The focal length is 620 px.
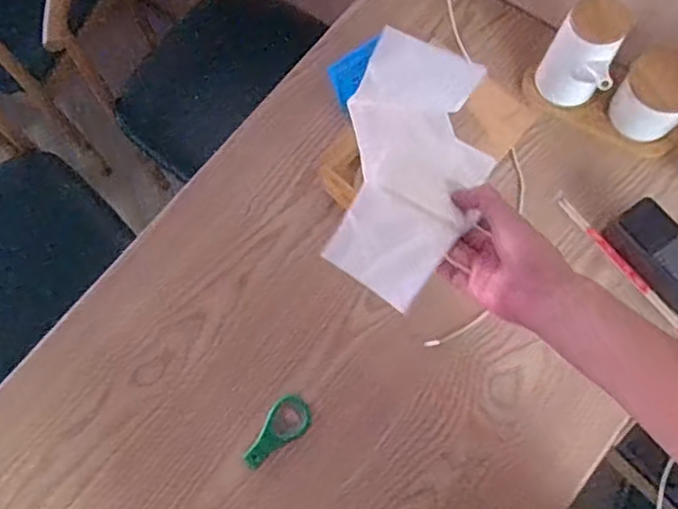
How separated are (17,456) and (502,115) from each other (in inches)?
25.22

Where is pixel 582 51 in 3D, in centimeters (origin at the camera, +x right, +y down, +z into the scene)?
(26.6, -22.4, 70.7)

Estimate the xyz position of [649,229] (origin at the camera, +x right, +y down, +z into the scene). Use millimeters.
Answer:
(340, -28, 719)

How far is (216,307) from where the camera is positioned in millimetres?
724

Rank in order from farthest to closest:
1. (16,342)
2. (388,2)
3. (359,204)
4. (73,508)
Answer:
1. (16,342)
2. (388,2)
3. (73,508)
4. (359,204)

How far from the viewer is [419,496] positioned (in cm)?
67.3

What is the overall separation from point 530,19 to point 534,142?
15.2cm

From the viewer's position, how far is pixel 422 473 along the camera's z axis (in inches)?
26.81

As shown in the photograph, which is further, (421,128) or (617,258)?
(617,258)

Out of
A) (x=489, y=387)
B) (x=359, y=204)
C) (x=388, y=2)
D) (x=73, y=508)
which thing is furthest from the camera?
(x=388, y=2)

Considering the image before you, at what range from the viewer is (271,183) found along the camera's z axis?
2.447 ft

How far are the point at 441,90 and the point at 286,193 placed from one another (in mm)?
261

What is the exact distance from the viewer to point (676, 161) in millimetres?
776

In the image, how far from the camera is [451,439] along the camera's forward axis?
2.277 feet

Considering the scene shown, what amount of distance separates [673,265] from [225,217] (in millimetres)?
505

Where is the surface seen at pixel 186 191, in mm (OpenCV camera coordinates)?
(-184, -75, 734)

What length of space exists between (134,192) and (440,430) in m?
0.897

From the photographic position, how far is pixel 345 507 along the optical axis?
663 millimetres

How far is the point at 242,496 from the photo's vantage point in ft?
2.173

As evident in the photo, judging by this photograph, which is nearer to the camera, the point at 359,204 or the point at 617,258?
the point at 359,204

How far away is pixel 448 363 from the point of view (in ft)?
2.331

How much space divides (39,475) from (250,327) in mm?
274

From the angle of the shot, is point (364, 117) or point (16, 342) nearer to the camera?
point (364, 117)
